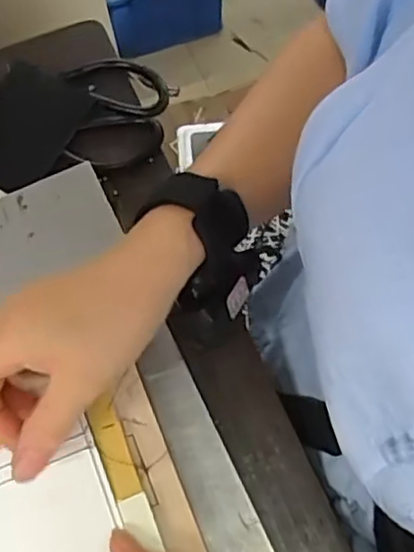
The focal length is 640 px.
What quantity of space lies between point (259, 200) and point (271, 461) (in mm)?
162

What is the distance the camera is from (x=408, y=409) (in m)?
0.275

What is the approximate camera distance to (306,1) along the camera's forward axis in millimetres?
1959

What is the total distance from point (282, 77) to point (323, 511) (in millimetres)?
263

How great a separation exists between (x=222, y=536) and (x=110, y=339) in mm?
138

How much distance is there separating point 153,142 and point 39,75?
0.113 m

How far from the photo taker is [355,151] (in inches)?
10.90

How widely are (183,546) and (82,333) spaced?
0.129 metres

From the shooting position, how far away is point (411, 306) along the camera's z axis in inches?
10.35

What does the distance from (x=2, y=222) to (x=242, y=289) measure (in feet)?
0.574

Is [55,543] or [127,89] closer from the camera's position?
[55,543]

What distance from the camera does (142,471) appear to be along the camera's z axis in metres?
0.359

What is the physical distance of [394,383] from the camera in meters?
0.277

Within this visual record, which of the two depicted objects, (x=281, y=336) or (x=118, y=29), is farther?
(x=118, y=29)

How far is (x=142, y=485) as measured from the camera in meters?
0.355

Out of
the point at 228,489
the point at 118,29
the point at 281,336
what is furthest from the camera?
the point at 118,29

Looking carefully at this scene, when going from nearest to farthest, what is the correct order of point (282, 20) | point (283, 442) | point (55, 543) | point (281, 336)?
point (55, 543), point (283, 442), point (281, 336), point (282, 20)

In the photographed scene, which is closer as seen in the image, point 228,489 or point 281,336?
point 228,489

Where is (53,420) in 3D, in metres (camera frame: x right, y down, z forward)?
(-0.074, 0.070, 0.312)

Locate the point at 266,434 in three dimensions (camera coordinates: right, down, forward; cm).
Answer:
(3.8, 10.0, 41.3)

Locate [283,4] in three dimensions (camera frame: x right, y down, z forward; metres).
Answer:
(0.229, -0.811, 1.917)

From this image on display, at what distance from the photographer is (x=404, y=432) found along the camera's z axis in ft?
0.920

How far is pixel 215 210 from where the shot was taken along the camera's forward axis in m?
0.339
